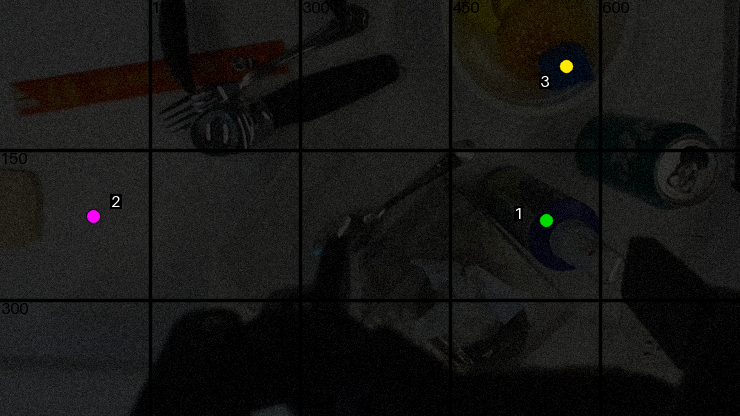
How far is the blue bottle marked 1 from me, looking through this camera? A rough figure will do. approximately 14 inches
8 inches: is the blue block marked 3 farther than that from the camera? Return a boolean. true
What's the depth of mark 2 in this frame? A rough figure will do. approximately 18 inches
